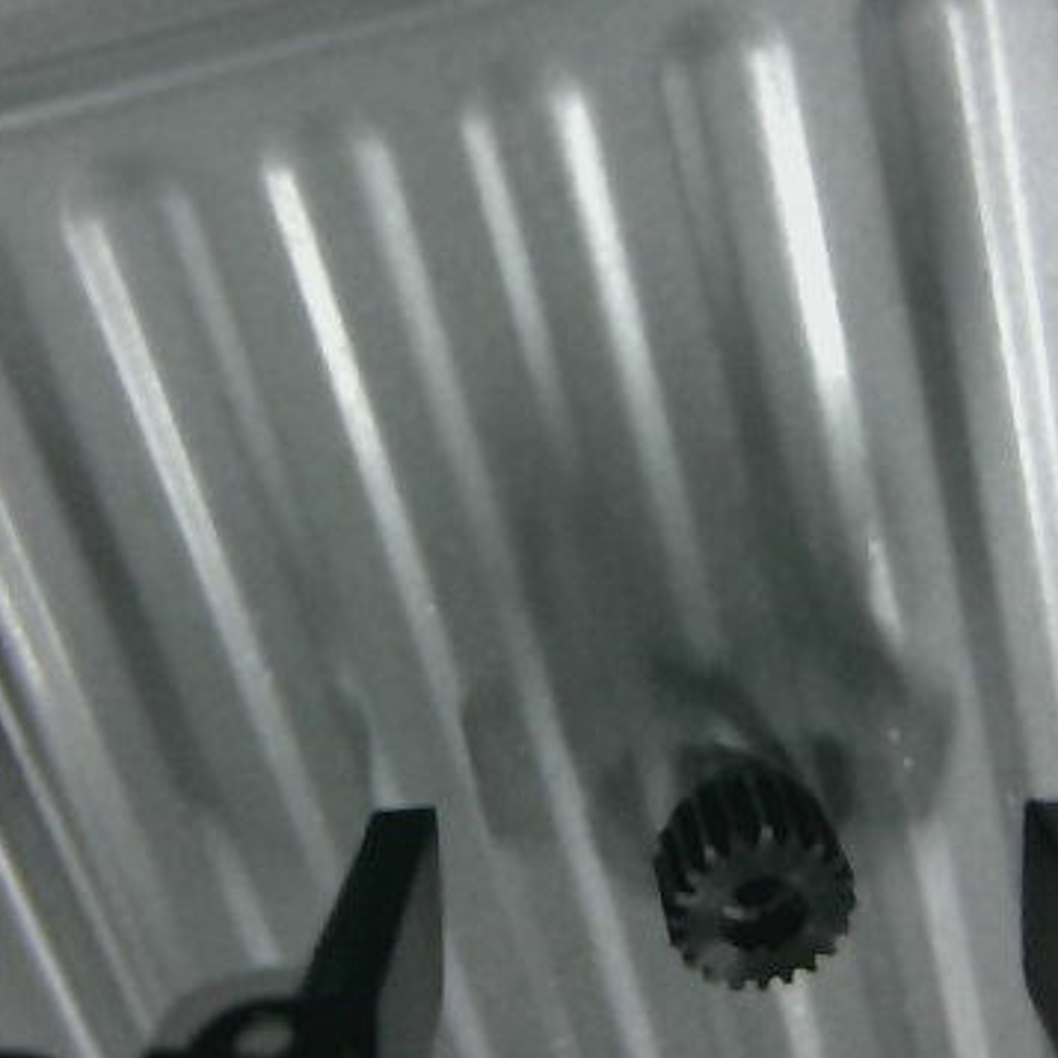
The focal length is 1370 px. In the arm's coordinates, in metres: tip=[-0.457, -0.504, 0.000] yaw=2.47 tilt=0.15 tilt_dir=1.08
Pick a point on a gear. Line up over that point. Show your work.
Gear: pixel (754, 872)
Spot straight below the gripper: (730, 876)
Gap right in the image ~ 0.002 m
Gap up in the image ~ 0.004 m
Image right, in the arm's axes = (cos(yaw), sin(yaw)) = (cos(2.47), sin(2.47)) = (-0.783, 0.622)
Image up, in the arm's axes = (-sin(yaw), cos(yaw)) = (-0.622, -0.783)
Move = gap right * image right + gap up * image up = 0.002 * (-0.783, 0.622) + 0.004 * (-0.622, -0.783) = (-0.004, -0.002) m
Target = tip + move = (-0.457, -0.504) + (-0.004, -0.002) = (-0.461, -0.506) m
Length of the move = sqrt((-0.004)**2 + (-0.002)**2) = 0.004 m
Lined up before the move (within 0.02 m)? 0.004 < 0.02, so yes
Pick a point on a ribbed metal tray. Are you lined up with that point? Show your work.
Ribbed metal tray: pixel (786, 208)
Spot straight below the gripper: (730, 876)
Gap right in the image ~ 0.006 m
Gap up in the image ~ 0.078 m
Image right, in the arm's axes = (cos(yaw), sin(yaw)) = (cos(2.47), sin(2.47)) = (-0.783, 0.622)
Image up, in the arm's axes = (-sin(yaw), cos(yaw)) = (-0.622, -0.783)
Move = gap right * image right + gap up * image up = 0.006 * (-0.783, 0.622) + 0.078 * (-0.622, -0.783) = (-0.053, -0.057) m
Target = tip + move = (-0.457, -0.504) + (-0.053, -0.057) = (-0.510, -0.561) m
Length of the move = sqrt((-0.053)**2 + (-0.057)**2) = 0.078 m
Lined up (within 0.02 m)? 0.078 >= 0.02, so no
